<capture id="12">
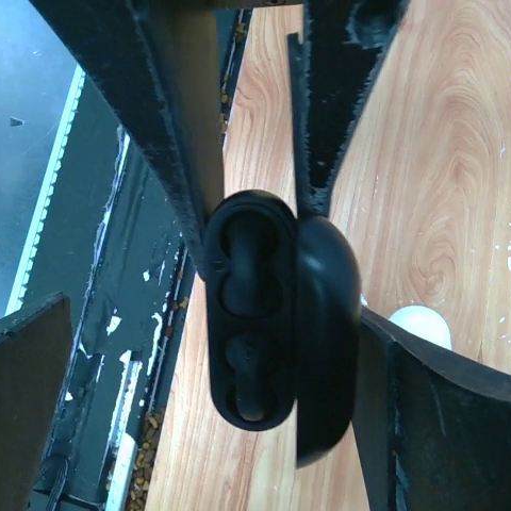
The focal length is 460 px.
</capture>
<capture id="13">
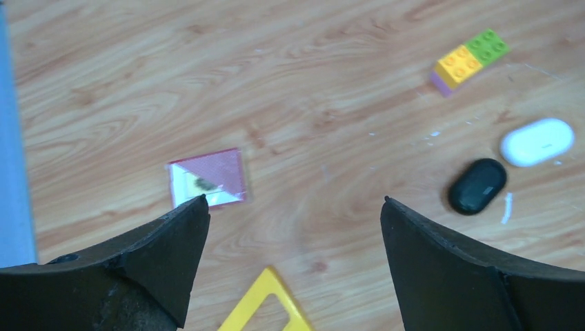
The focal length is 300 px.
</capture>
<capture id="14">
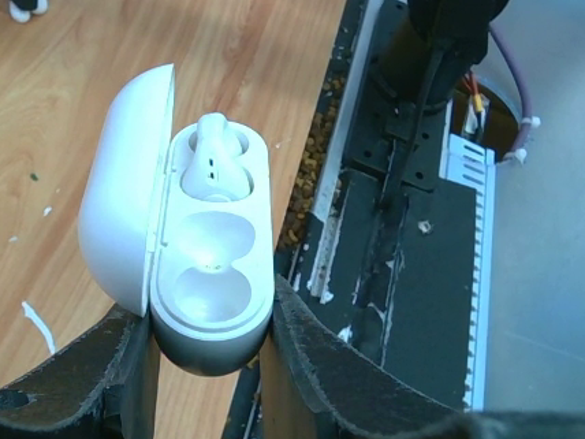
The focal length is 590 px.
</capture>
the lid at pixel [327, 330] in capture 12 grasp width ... 0.013 metres.
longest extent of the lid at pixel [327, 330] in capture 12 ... 0.053 metres.
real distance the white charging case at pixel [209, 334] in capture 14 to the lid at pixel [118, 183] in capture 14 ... 0.032 metres.
